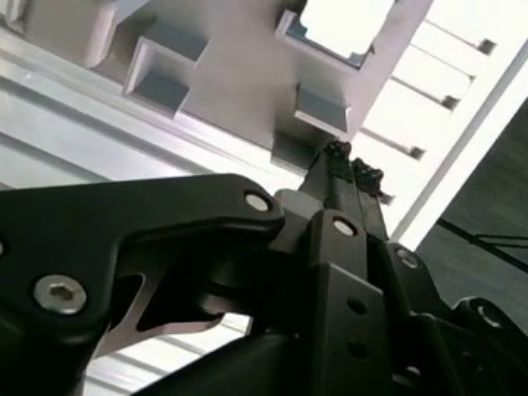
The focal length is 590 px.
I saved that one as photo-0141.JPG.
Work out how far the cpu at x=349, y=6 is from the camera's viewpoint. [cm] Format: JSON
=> {"value_cm": 32.5}
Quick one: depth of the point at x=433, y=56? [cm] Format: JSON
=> {"value_cm": 35.7}
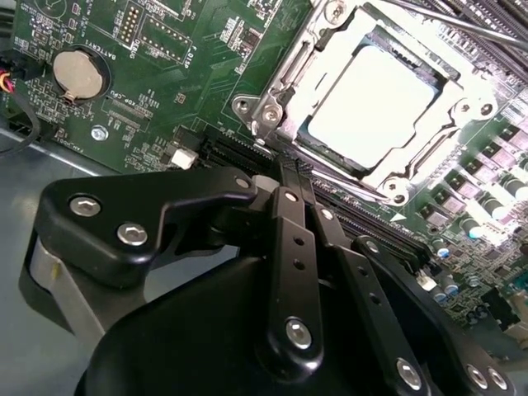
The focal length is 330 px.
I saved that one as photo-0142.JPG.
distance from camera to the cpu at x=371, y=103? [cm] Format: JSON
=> {"value_cm": 13.7}
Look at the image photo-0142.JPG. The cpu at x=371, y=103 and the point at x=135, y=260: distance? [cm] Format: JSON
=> {"value_cm": 11.3}
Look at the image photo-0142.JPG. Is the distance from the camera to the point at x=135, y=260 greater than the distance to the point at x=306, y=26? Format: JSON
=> {"value": false}
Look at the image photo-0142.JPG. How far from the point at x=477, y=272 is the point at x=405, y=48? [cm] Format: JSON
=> {"value_cm": 14.7}
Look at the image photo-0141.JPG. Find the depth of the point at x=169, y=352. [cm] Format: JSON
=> {"value_cm": 49.0}
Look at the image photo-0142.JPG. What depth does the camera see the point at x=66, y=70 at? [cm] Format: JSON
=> {"value_cm": 13.5}
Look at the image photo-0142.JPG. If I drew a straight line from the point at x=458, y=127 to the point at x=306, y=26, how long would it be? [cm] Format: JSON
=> {"value_cm": 8.1}
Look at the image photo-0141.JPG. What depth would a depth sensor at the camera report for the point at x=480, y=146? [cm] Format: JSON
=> {"value_cm": 38.1}
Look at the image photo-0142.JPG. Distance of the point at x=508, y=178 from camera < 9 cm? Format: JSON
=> {"value": false}
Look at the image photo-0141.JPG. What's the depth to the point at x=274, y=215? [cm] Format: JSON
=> {"value_cm": 11.2}
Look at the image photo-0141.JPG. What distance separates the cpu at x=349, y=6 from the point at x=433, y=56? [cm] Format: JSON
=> {"value_cm": 6.8}
